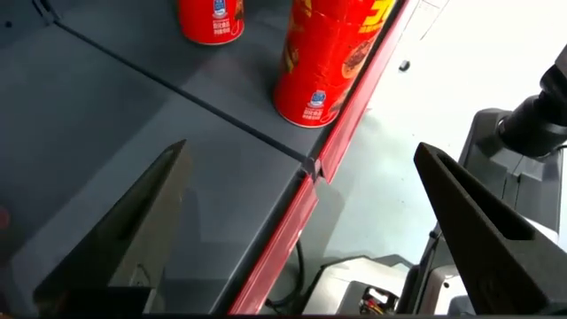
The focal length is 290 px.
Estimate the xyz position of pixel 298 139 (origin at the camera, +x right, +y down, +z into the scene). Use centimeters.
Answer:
(1.3, -2.4, 26.7)

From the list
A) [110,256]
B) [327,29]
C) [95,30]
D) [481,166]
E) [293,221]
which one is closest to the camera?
[110,256]

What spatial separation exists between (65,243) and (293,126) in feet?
0.65

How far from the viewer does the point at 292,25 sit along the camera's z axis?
0.22 meters

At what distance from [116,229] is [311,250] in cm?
110.3

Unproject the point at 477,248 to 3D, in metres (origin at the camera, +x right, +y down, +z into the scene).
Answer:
(0.059, 0.025, 0.090)

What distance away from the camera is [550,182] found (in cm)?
46.2

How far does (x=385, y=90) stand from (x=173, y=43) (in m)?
1.47

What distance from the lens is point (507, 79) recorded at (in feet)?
5.79

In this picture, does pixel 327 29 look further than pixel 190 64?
No

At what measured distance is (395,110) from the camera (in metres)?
1.53

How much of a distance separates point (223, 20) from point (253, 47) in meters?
0.04

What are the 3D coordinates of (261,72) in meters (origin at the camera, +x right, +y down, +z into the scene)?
(-0.022, -0.095, 0.300)

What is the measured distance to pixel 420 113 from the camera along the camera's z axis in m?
1.54

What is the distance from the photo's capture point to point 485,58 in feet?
5.99

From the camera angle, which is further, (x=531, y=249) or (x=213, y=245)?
(x=213, y=245)

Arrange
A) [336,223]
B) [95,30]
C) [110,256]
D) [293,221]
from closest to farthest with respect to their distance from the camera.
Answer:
[110,256], [293,221], [95,30], [336,223]

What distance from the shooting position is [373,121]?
57.88 inches

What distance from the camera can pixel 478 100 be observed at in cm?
165.5

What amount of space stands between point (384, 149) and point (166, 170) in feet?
4.60

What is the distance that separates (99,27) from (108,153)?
0.15 metres

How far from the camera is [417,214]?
1264mm
